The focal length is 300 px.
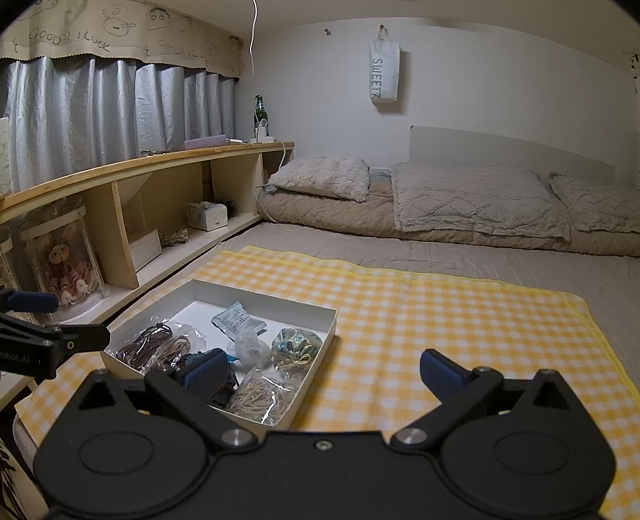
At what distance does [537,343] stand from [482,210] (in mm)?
638

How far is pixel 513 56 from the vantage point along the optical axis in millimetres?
888

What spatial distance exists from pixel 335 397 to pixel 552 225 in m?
1.022

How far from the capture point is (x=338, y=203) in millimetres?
1090

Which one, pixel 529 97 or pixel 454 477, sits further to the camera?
pixel 529 97

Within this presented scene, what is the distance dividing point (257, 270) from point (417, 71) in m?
1.146

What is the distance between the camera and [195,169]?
42.32 inches

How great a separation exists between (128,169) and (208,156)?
1.028 ft

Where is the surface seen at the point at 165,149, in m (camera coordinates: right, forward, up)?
(-0.625, 0.955, 0.498)

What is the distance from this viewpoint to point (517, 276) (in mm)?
714

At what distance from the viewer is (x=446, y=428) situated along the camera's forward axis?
5.8 centimetres

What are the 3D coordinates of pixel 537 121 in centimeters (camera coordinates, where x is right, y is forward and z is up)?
(100.1, 99.9, 73.9)

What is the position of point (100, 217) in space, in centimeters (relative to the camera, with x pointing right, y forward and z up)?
(-51.1, 51.9, 13.6)

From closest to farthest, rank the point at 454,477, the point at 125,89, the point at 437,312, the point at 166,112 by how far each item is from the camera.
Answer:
the point at 454,477 < the point at 437,312 < the point at 125,89 < the point at 166,112

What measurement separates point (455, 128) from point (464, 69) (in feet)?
1.012

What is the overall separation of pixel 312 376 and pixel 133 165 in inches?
22.42

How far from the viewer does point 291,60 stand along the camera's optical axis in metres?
1.188

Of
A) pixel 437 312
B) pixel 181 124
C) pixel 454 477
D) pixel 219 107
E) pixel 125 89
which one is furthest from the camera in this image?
pixel 219 107

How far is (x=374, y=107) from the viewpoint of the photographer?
121.1 centimetres

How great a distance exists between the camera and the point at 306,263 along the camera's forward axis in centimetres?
79.9

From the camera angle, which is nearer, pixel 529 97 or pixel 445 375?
pixel 445 375

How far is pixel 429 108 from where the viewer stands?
45.02 inches

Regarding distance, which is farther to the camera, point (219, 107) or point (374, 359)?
point (219, 107)
